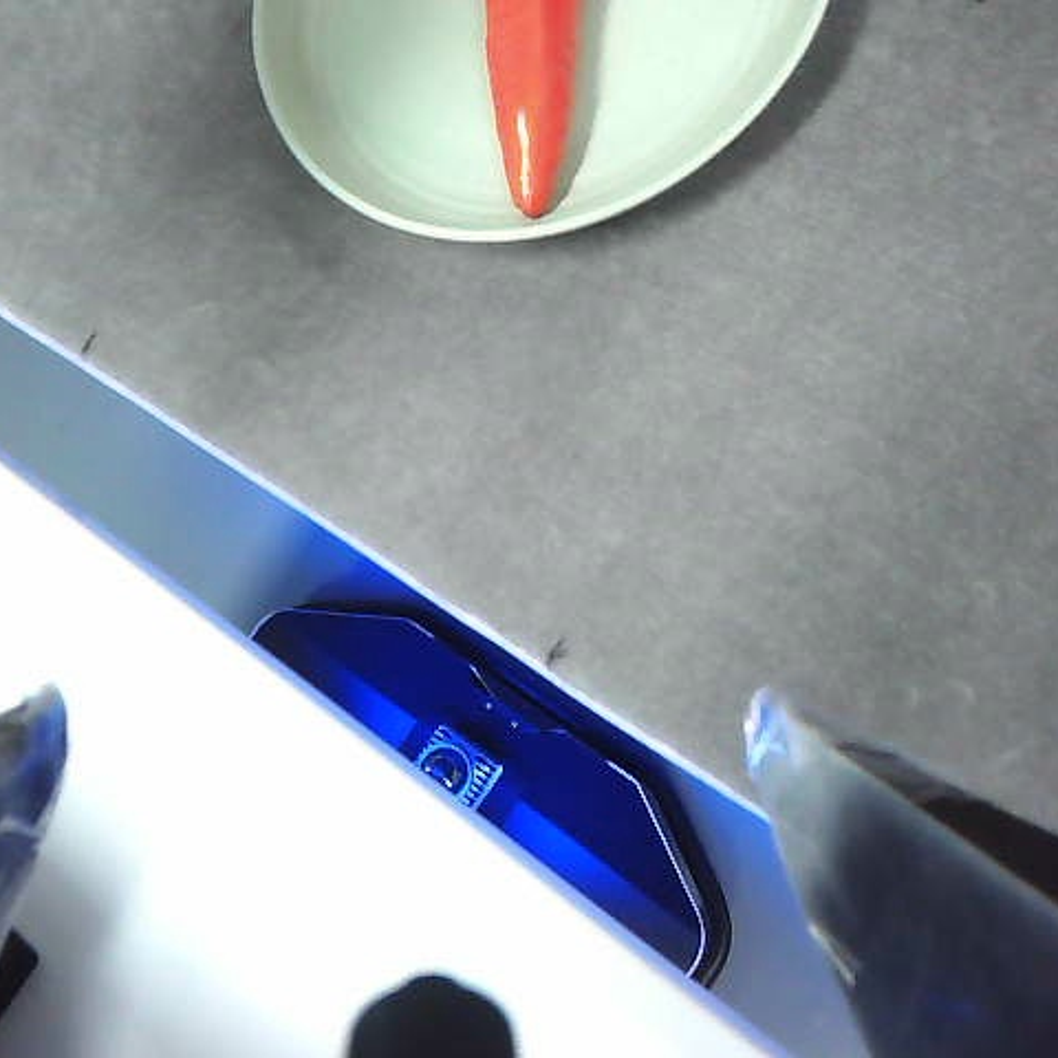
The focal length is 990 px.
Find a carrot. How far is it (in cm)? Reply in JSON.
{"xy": [534, 34], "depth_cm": 32.2}
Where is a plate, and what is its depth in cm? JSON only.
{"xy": [378, 93], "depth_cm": 37.2}
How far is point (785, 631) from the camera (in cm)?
29.6
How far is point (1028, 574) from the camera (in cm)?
28.0
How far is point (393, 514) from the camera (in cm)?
34.0
